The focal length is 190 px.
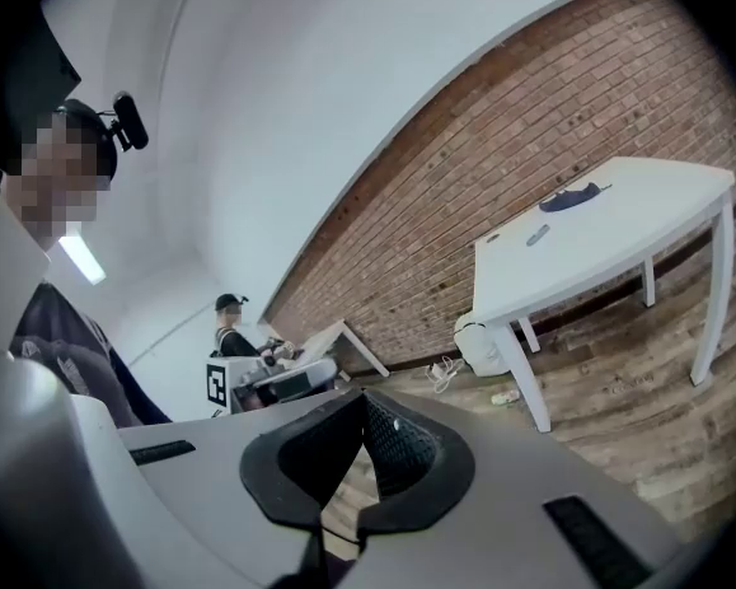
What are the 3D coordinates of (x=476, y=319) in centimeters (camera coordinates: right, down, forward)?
(27.2, 6.3, 44.8)

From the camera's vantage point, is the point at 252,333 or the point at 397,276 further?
the point at 252,333

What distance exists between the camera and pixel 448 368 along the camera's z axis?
1.356 meters

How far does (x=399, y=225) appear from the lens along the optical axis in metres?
1.079

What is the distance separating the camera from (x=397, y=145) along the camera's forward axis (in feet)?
2.767

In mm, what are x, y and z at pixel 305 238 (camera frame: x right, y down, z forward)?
(-435, -394, 1276)

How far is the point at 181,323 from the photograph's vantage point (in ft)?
6.758

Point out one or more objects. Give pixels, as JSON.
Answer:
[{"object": "cloth", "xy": [571, 200]}, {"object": "knife", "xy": [538, 235]}]

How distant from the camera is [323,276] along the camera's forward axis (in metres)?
1.587

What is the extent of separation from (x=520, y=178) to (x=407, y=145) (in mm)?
565

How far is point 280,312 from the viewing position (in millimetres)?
2295

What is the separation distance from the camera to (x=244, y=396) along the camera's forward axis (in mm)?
183

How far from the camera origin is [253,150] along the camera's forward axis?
3.452 feet

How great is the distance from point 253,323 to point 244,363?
2.861 meters

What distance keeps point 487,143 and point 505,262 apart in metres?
0.610

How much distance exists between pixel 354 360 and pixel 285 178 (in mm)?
1826

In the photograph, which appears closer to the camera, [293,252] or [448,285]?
[448,285]

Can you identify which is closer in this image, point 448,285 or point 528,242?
point 528,242
